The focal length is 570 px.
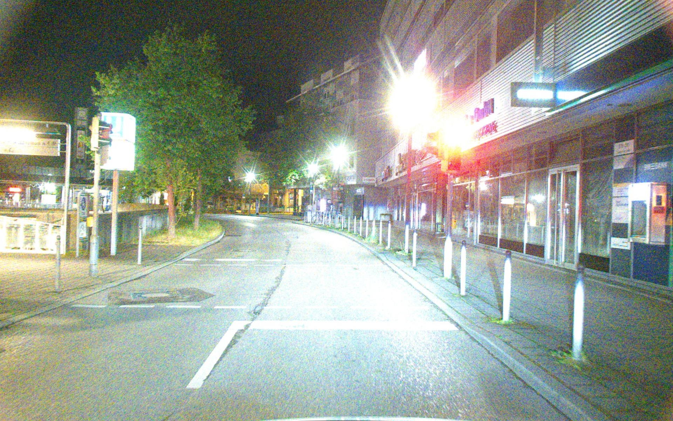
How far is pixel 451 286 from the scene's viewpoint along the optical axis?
10.6m

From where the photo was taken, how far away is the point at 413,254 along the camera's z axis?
1710 cm

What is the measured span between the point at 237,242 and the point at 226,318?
51.9ft

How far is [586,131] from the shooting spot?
13.5m

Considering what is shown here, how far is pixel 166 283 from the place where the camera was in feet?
36.9

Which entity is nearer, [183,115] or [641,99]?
[641,99]

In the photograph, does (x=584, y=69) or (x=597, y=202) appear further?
(x=597, y=202)

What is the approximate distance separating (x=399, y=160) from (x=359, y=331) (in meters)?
25.4

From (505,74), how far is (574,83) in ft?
15.3

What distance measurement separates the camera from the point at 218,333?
22.2 ft

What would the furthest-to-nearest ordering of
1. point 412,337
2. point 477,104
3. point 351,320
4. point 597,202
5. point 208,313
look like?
point 477,104, point 597,202, point 208,313, point 351,320, point 412,337

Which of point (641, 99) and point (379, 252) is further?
point (379, 252)

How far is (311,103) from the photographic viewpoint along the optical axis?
182 ft

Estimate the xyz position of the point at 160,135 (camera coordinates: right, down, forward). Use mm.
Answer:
(-6401, -2391, 19959)

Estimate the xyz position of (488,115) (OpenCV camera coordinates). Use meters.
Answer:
(4.04, -2.41, 15.67)

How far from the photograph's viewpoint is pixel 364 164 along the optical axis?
2122 inches

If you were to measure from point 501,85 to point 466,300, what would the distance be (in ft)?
26.0

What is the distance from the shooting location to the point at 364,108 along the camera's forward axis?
5388cm

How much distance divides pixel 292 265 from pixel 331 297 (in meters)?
5.29

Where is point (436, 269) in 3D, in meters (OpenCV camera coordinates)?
(2.22, 1.41, 13.33)

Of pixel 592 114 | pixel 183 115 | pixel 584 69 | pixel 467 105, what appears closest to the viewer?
pixel 584 69

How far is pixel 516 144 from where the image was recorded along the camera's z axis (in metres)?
17.1

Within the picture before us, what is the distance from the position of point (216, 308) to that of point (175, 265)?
629 centimetres
